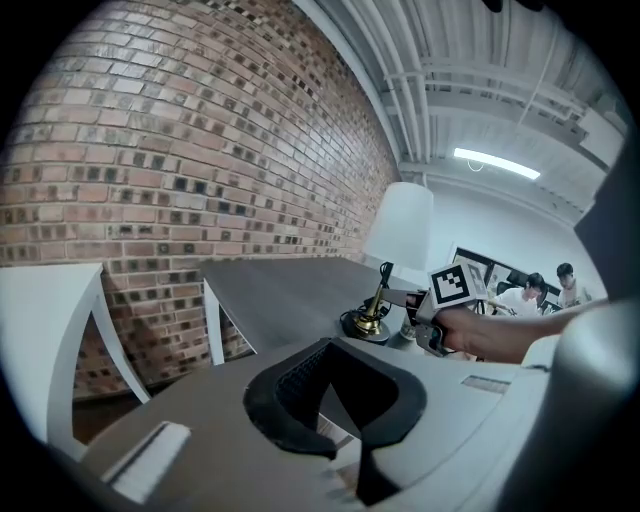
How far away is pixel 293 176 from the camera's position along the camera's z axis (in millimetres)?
772

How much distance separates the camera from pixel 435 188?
8.144 feet

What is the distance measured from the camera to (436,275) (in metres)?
0.211

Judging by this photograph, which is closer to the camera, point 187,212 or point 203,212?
point 187,212

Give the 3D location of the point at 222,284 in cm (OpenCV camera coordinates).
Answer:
(-32.2, 8.5, 42.3)

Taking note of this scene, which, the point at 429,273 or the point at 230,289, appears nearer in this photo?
the point at 429,273

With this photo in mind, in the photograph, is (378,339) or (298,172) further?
(298,172)

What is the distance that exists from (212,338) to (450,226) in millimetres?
3663

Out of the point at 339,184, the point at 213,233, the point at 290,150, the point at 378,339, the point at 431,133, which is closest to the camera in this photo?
the point at 378,339

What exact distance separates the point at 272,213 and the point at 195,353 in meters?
0.863

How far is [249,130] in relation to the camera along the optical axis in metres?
0.495

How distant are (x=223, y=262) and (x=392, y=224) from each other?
2.166 feet

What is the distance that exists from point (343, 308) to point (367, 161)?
150.0 cm

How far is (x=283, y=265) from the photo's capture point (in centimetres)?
77.4

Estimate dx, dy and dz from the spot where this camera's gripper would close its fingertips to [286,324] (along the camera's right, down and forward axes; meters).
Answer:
(-0.099, 0.108, 0.231)

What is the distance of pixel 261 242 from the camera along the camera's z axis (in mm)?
755

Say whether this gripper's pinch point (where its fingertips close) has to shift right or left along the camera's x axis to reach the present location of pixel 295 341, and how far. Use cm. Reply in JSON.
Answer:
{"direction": "left", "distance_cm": 6.8}

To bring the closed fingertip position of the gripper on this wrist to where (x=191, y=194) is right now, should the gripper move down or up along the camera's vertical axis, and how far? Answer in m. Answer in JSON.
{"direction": "up", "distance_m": 0.288}

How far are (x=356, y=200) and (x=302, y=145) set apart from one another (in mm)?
820

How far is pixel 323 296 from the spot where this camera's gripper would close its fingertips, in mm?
442

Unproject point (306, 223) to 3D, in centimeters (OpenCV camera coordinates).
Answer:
(-11.6, -22.8, 98.2)

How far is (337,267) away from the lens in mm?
1021

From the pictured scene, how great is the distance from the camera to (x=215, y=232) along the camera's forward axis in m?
0.551

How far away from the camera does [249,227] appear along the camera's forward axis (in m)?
0.674

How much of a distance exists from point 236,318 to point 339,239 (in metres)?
1.187

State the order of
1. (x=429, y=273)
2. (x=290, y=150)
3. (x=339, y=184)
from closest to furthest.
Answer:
(x=429, y=273), (x=290, y=150), (x=339, y=184)

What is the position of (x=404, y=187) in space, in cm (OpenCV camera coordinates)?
(16.7, -14.7, 27.6)
